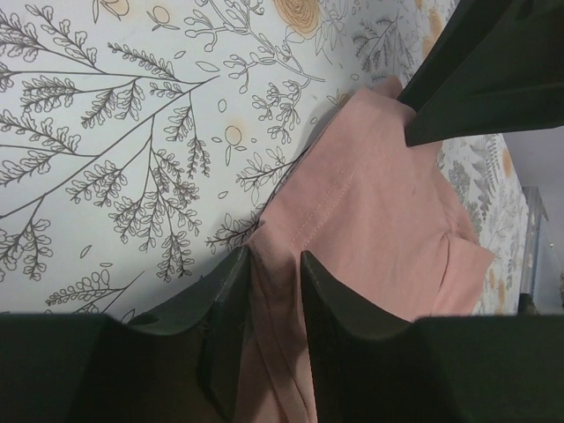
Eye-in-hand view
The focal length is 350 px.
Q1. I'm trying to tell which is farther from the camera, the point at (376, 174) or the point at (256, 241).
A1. Farther: the point at (376, 174)

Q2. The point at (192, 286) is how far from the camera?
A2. Somewhere near 9.9 centimetres.

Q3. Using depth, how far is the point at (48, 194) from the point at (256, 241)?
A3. I get 7.7 centimetres.

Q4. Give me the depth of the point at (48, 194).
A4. That's 10.6 centimetres.

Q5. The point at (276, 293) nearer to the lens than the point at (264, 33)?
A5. yes

